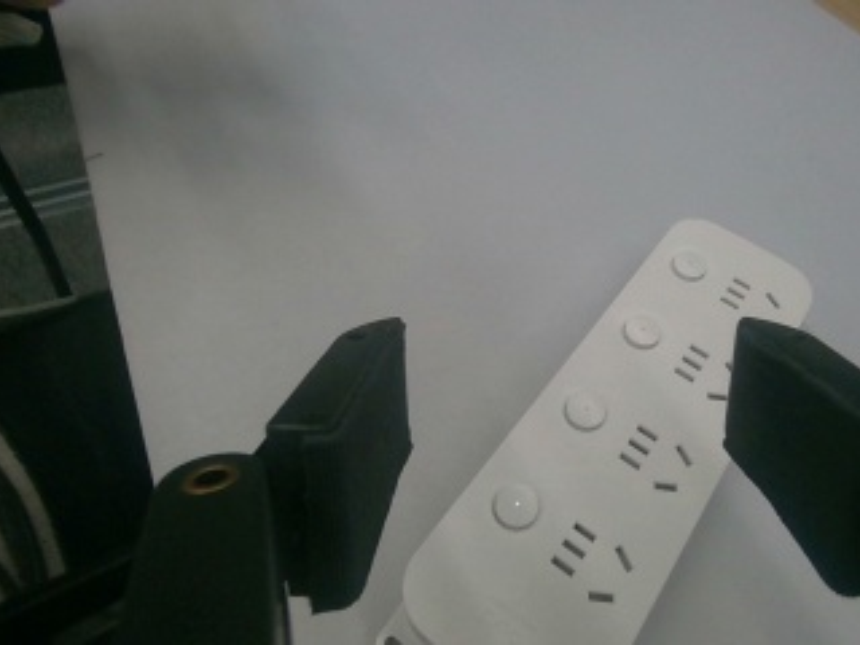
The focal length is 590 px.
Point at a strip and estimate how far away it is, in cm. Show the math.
Pixel: (614, 444)
Edge pixels: (527, 411), (689, 535)
Size in the image = √((689 − 527)² + (535 − 411)²) = 204 px
Real size ≈ 6.7 cm
Distance from the camera = focal length × real size ÷ size in the image = 590 × 6.7 ÷ 204 = 19.4 cm
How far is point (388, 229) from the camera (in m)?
0.292
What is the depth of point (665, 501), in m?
0.194
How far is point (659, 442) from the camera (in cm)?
20.6
